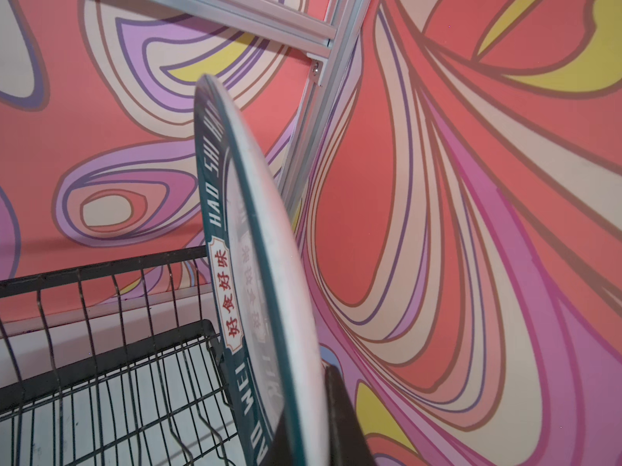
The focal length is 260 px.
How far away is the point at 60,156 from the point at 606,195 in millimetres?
499

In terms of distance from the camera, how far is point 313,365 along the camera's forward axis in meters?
0.066

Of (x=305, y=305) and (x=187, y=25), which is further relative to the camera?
(x=187, y=25)

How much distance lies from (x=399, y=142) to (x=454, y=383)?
229 millimetres

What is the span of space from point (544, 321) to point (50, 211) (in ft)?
1.764

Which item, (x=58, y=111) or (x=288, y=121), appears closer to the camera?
(x=58, y=111)

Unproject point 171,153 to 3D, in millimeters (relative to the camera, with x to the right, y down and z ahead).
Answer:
(-191, -102, 362)

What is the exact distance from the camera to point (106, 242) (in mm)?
404

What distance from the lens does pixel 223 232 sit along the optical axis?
0.175 m

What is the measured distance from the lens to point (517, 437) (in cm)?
20.1

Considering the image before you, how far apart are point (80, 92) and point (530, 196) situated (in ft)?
1.406

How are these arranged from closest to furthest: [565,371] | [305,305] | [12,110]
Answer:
[305,305]
[565,371]
[12,110]

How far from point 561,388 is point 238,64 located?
420 mm

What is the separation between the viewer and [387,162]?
11.63 inches

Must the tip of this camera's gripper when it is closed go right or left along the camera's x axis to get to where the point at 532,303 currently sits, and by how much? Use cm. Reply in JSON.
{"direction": "right", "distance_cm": 15.5}

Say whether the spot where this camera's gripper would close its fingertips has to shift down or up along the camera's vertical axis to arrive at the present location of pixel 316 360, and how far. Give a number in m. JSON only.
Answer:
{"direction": "up", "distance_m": 0.020}

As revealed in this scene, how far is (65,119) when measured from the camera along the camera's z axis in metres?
0.291

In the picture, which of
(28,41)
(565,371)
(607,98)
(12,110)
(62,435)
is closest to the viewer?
(607,98)

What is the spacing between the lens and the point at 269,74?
344 mm

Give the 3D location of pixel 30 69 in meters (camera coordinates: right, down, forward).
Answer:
(-0.268, -0.146, 0.254)

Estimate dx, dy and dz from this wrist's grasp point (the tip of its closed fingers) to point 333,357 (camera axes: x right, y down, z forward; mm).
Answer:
(29, 134, 319)

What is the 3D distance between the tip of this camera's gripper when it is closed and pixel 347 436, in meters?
0.031

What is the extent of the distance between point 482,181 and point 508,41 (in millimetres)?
94

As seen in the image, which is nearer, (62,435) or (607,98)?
(607,98)

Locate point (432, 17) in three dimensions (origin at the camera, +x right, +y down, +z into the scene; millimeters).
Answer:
(113, -186, 239)

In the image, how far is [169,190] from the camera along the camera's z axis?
1.298 feet

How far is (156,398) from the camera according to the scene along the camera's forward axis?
374 mm
